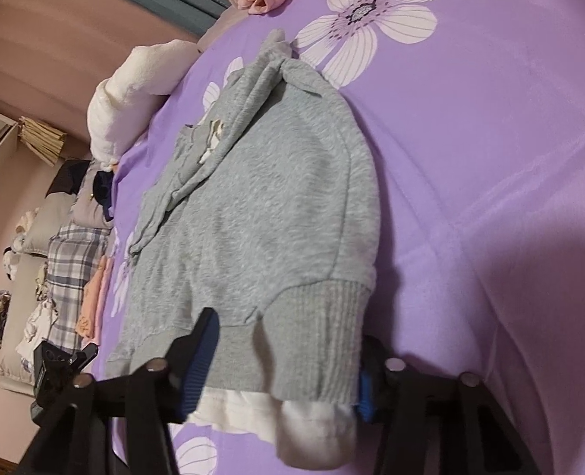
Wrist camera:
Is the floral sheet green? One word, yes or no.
No
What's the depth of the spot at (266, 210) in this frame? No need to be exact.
approximately 7 in
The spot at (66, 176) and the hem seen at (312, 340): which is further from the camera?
the spot at (66, 176)
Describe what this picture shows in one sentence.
A grey long-sleeved top is laid out on a purple sheet with white flowers, with dark gripper fingers at the bottom and other fabric items piled at the left.
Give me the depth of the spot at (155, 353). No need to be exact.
approximately 7 in
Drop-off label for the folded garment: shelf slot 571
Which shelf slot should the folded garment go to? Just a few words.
Shelf slot 571
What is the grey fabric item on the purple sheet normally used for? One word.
Wearing
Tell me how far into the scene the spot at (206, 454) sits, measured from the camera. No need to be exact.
approximately 5 in
